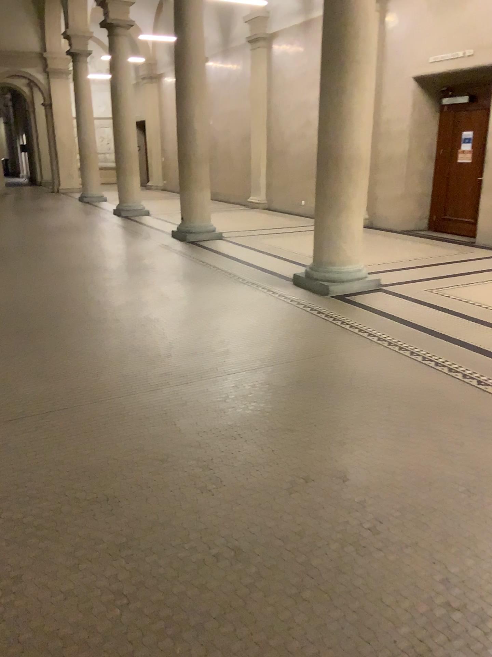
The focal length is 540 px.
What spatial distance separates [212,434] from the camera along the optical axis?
3000 millimetres

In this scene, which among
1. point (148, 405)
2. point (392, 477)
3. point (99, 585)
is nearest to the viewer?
point (99, 585)

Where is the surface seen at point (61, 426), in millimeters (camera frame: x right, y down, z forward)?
(-1037, 591, 3074)

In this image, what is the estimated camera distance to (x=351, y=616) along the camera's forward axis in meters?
1.82

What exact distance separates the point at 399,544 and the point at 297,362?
1947 mm

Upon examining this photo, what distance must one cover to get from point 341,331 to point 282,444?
1.95m

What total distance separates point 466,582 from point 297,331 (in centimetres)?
283

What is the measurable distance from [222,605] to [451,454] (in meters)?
1.48

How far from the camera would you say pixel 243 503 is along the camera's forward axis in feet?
7.91

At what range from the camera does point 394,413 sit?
3227mm

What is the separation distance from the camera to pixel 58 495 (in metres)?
2.46

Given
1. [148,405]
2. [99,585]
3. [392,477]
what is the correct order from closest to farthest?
[99,585] < [392,477] < [148,405]

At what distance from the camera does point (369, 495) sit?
96.8 inches

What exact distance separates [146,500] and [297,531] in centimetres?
69

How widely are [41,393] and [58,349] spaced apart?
76cm

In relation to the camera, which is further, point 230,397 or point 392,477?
point 230,397

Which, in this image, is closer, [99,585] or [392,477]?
[99,585]

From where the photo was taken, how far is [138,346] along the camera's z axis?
14.0 ft

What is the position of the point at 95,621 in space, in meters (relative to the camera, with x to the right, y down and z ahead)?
(-0.50, 1.00, 1.81)

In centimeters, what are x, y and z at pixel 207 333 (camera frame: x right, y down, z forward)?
(-31, 10, 455)

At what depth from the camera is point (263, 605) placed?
6.14ft

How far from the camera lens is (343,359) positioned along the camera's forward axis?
13.3 feet
